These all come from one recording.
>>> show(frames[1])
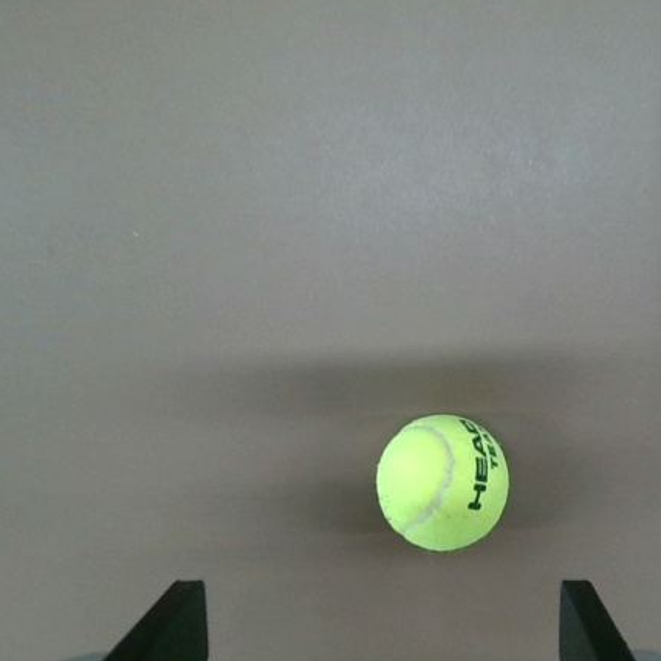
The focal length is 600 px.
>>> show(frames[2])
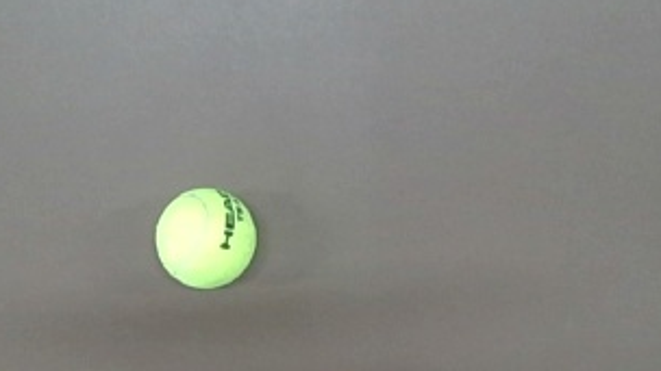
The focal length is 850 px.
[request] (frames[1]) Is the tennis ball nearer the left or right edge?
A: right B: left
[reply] A: right
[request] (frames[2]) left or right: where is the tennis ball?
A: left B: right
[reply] A: left
